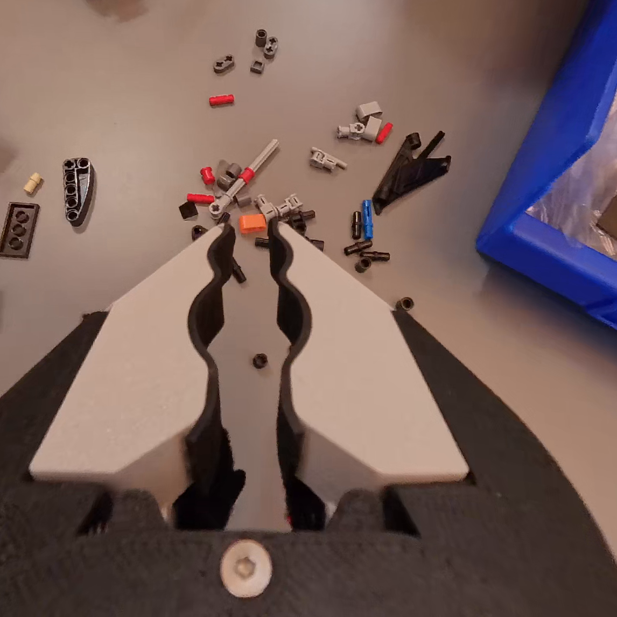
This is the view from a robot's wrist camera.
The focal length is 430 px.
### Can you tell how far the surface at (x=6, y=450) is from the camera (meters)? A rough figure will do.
0.06 m, roughly.

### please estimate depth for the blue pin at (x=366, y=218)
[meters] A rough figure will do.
It's roughly 0.26 m from the lens.

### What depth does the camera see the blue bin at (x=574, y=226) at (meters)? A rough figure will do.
Roughly 0.22 m.

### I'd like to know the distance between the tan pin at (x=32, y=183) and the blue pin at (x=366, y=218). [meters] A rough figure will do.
About 0.19 m.

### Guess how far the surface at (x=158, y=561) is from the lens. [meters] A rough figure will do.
The camera is 0.05 m from the surface at (x=158, y=561).

